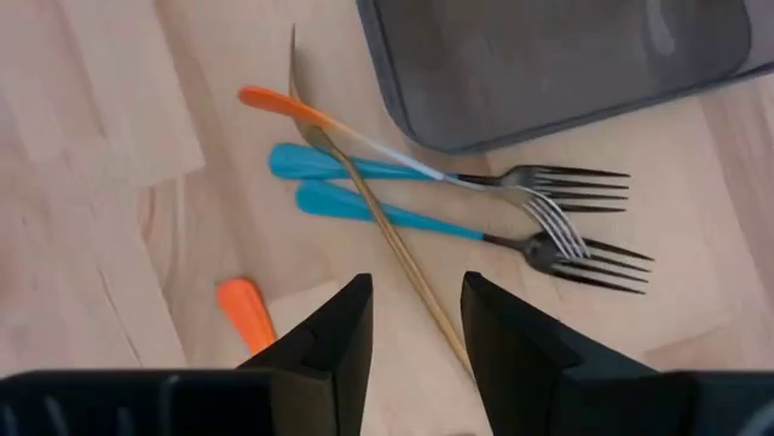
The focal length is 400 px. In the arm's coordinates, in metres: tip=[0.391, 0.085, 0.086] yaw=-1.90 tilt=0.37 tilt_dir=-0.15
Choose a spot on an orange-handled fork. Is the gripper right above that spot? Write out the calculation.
Orange-handled fork: pixel (362, 143)
Where the gripper would land: (417, 256)
Error right in the image: about -0.029 m
Error up in the image: about 0.058 m
Image right, in the arm's axes = (cos(yaw), sin(yaw)) = (cos(-1.90), sin(-1.90)) = (-0.323, -0.946)
Image up, in the arm's axes = (-sin(yaw), cos(yaw)) = (0.946, -0.323)
Move = error right * image right + error up * image up = -0.029 * (-0.323, -0.946) + 0.058 * (0.946, -0.323) = (0.064, 0.009) m
Target = tip + move = (0.391, 0.085) + (0.064, 0.009) = (0.455, 0.094) m
Distance to move = sqrt(0.064^2 + 0.009^2) = 0.065 m
Lined up (within 0.02 m)? 0.065 >= 0.02, so no
